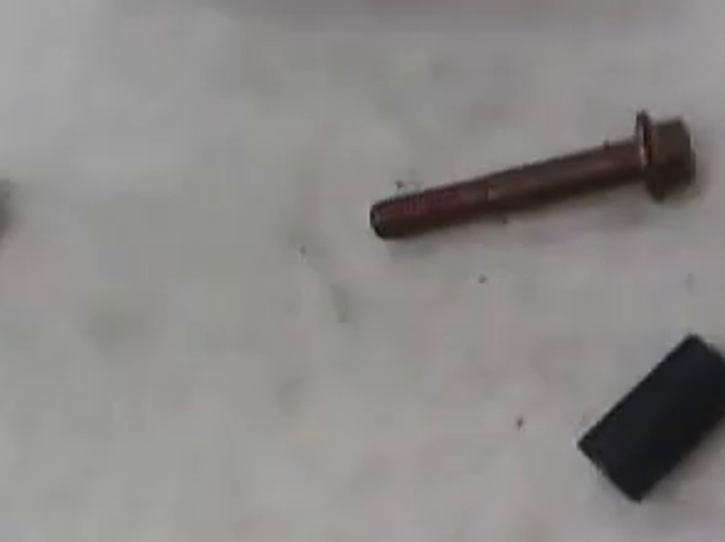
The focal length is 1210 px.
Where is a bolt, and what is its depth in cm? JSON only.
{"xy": [654, 158], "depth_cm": 25.6}
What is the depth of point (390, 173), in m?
0.290
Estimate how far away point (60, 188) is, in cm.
31.8
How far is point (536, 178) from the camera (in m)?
0.268
